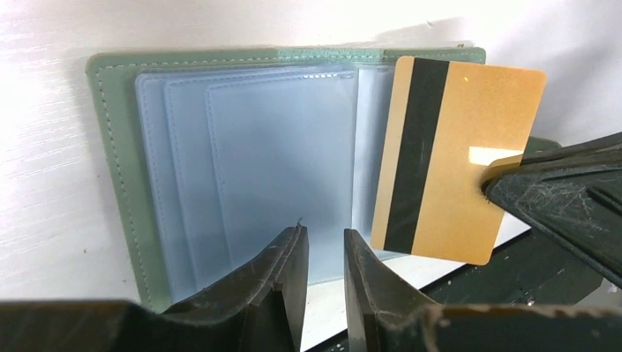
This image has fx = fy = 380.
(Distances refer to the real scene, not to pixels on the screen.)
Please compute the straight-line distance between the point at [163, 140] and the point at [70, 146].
Roughly 26 mm.
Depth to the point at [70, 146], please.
Roughly 121 mm.
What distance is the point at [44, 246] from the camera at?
Roughly 128 mm.
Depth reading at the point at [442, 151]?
Roughly 150 mm.
